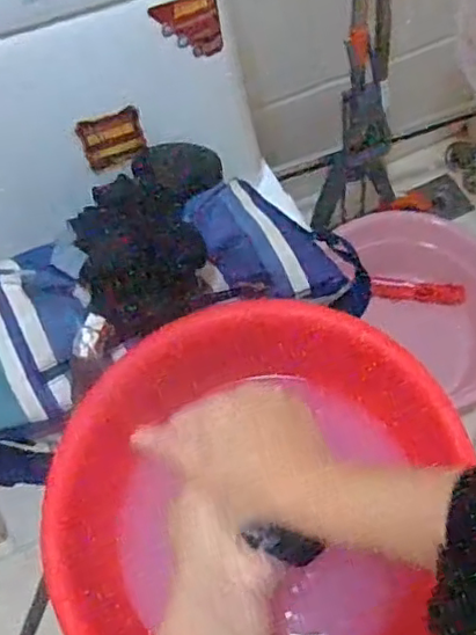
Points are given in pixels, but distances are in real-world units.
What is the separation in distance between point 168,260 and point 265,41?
426 millimetres

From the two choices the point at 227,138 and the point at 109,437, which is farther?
the point at 227,138

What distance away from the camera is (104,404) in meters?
0.546

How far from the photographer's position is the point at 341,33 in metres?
0.861

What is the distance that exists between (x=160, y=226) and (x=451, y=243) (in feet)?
2.113

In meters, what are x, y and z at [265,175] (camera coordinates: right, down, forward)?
(0.040, -0.178, 0.847)

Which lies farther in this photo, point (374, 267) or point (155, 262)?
point (374, 267)

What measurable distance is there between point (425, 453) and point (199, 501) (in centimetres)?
19.6

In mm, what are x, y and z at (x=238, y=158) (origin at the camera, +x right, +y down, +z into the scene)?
(5, -187, 799)

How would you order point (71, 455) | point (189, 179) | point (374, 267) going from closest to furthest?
point (71, 455), point (189, 179), point (374, 267)

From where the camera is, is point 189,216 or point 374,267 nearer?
point 189,216

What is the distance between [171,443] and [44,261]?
218 millimetres

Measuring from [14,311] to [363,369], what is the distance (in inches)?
11.30

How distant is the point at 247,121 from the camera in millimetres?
797

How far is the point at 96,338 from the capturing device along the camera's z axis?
582mm

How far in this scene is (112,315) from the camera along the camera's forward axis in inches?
23.61

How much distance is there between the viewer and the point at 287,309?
567mm

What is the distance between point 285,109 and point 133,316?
46.1cm

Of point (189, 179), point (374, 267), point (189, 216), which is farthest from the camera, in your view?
point (374, 267)

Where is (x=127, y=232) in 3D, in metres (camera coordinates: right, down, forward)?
(-0.090, -0.073, 0.597)

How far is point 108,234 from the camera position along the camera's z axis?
59.2 centimetres

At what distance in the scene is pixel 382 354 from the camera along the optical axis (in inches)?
20.99

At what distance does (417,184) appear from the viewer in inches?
50.54
